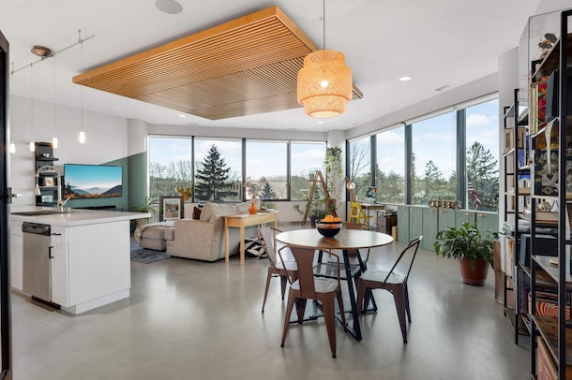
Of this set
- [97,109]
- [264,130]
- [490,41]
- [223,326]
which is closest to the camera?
[223,326]

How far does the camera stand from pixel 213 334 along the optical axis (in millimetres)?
2607

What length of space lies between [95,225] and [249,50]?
2397mm

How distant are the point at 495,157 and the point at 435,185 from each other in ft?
4.54

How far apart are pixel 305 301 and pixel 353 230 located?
1.05 metres

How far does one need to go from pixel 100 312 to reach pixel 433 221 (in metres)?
5.30

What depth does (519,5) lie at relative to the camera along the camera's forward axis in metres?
2.94

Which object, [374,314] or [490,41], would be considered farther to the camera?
[490,41]

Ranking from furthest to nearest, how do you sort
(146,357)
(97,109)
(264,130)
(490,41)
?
(264,130), (97,109), (490,41), (146,357)

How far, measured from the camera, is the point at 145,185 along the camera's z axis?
27.4 feet

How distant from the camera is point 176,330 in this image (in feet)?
8.80

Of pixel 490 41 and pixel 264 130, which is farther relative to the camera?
pixel 264 130

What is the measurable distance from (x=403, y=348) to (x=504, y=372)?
2.04 feet

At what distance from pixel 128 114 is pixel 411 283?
705 cm

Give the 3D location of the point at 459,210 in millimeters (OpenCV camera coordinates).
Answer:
(2903, 339, 5312)

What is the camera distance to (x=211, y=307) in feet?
10.4

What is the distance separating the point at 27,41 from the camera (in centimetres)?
374

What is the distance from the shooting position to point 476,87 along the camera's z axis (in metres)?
5.07

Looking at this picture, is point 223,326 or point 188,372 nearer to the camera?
point 188,372

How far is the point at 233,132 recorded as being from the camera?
30.1 feet

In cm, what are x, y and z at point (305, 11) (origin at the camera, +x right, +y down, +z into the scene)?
(18, -170, 303)

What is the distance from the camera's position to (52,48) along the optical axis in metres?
3.89

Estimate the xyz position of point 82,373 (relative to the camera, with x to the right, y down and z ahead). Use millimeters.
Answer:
(-1328, 1201, 2088)
